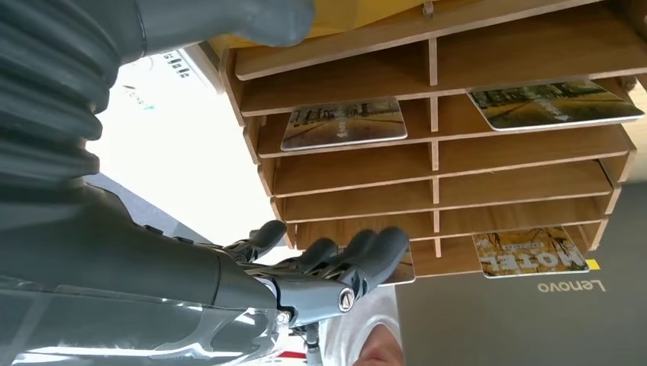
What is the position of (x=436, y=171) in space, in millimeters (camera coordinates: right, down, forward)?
(63, -9, 182)

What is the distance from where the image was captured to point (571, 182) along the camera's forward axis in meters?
0.183

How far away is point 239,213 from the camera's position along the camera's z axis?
0.443 metres

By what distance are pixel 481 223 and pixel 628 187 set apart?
313mm

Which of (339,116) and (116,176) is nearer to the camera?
(339,116)

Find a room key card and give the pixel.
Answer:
[403, 272]

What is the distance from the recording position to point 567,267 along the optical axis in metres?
0.173

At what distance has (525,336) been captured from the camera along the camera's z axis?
302 millimetres

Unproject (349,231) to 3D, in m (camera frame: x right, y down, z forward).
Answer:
(0.018, 0.030, 0.223)

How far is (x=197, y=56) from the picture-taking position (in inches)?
7.55

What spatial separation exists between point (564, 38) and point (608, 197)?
0.308 ft

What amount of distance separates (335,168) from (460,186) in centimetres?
7.5

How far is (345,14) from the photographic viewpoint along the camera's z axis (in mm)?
145

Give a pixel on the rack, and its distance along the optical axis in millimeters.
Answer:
(458, 164), 181 millimeters

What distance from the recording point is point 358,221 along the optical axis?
225 millimetres

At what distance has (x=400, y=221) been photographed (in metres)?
0.219

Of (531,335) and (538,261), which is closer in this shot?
(538,261)

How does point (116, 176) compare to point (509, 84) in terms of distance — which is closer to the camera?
point (509, 84)

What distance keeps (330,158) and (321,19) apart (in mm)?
81
